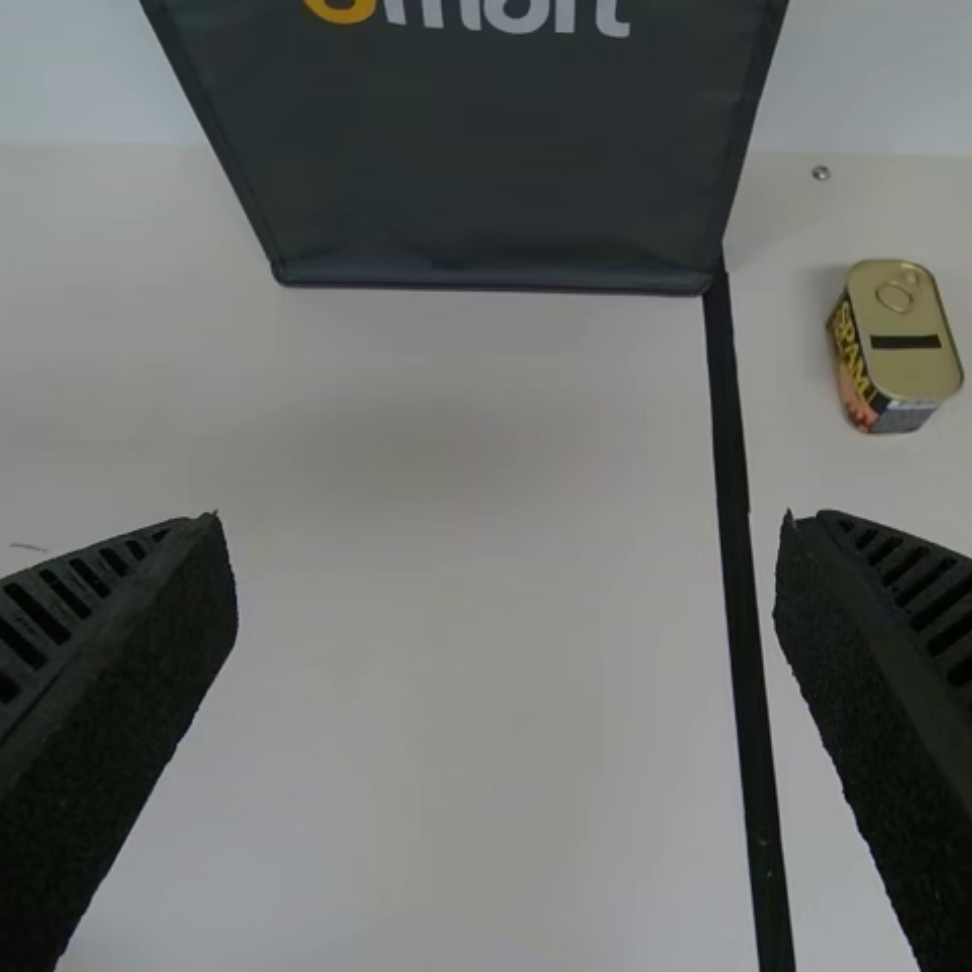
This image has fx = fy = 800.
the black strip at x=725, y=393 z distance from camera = 50.0 cm
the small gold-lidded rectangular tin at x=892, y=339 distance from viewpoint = 46.6 cm
